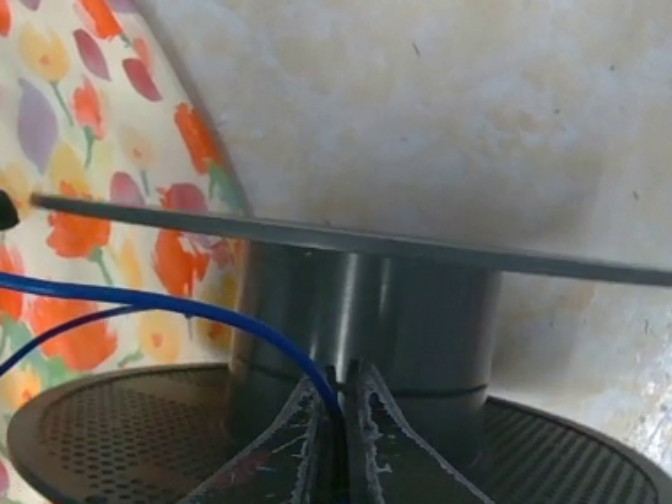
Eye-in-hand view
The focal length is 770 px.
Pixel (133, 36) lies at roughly 13.6 inches from the camera.
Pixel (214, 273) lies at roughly 13.2 inches from the camera.
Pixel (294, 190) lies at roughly 13.6 inches from the camera.
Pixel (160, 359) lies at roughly 13.8 inches from the camera.
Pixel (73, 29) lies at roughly 13.9 inches from the camera.
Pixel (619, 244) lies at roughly 12.6 inches from the camera.
